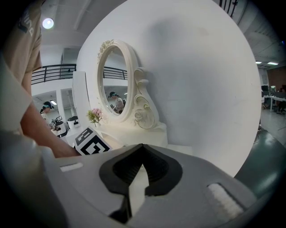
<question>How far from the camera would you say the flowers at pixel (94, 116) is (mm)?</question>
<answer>711</answer>
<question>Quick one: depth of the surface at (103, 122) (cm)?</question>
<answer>70.0</answer>
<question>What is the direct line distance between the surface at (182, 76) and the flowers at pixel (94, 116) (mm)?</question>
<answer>905</answer>
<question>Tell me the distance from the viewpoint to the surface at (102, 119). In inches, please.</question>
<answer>27.9</answer>
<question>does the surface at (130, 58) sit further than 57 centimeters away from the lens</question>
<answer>No</answer>
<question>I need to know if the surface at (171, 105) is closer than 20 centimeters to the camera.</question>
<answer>No</answer>
